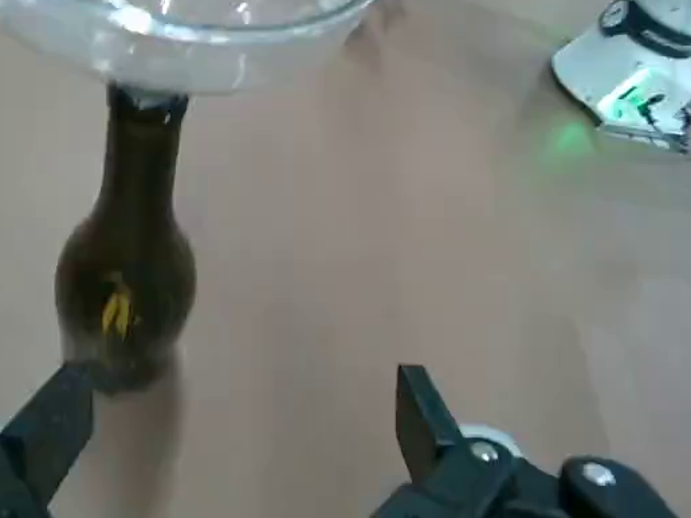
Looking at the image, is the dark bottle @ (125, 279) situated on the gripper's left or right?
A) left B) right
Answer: A
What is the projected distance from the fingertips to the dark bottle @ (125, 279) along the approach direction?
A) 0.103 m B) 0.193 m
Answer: A
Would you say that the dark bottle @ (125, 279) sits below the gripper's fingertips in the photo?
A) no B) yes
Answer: A
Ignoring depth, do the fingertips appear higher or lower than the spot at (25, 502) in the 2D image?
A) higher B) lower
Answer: A
